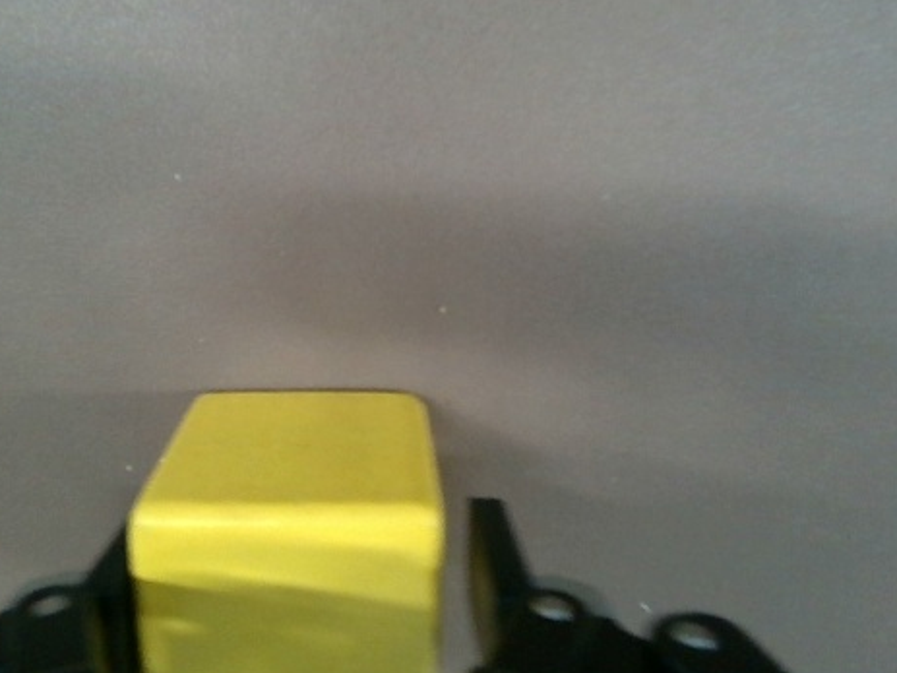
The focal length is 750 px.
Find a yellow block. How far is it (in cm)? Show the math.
Position in the image: (285, 522)
Opposite edges: (130, 558), (440, 558)
Size in pixels = 440 - 130 = 310 px
Actual size ≈ 4.7 cm
Depth = focal length × actual size / size in pixels = 750 × 4.7 / 310 = 11.4 cm
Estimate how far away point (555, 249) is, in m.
0.155
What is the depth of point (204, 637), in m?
0.116
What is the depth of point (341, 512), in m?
0.114
